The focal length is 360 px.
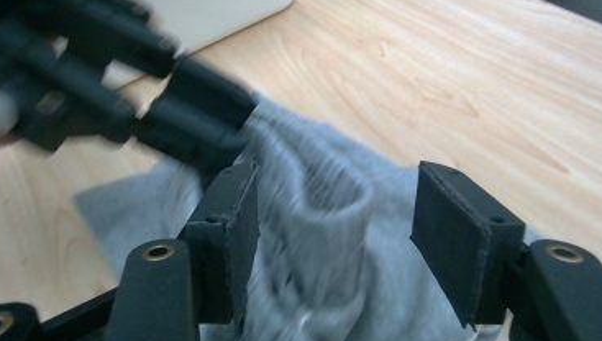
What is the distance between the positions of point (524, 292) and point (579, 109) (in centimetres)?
28.3

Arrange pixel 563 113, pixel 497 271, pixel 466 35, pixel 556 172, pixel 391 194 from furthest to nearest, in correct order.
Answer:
pixel 466 35
pixel 563 113
pixel 556 172
pixel 391 194
pixel 497 271

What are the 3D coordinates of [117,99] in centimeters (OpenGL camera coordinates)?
(-6.6, 2.6, -12.8)

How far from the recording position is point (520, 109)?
27.8 cm

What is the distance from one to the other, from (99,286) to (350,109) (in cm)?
21.2

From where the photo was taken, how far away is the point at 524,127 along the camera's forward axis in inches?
10.50

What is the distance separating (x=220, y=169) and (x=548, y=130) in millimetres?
251

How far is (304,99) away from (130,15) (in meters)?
0.156

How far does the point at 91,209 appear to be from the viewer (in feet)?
0.705

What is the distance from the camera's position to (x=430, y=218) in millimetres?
94

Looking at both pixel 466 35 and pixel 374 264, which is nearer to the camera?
pixel 374 264

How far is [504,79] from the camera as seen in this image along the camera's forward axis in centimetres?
29.7

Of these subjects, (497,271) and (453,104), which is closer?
(497,271)

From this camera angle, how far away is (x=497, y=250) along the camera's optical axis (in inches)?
2.78

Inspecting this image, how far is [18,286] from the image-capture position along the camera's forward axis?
0.712 feet

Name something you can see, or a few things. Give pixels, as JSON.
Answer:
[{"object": "cloth", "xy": [328, 207]}]

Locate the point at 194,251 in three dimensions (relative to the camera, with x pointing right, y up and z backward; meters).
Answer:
(-0.021, -0.016, -0.071)

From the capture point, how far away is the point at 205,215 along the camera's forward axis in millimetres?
74
